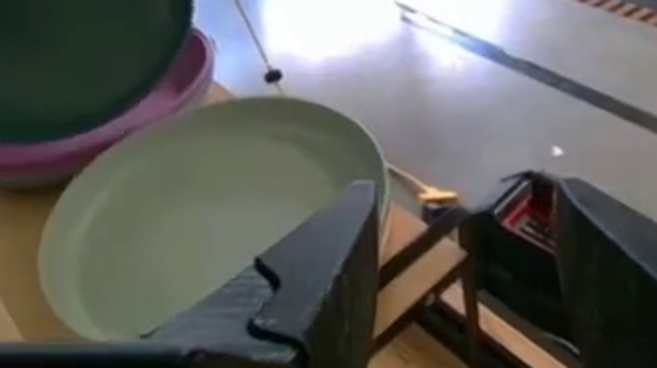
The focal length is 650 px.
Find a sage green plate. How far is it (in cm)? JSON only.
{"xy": [193, 195], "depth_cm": 38.6}
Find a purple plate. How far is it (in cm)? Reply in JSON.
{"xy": [11, 165], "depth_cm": 39.8}
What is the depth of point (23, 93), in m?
0.423
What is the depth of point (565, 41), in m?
2.407
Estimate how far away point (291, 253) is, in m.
0.076
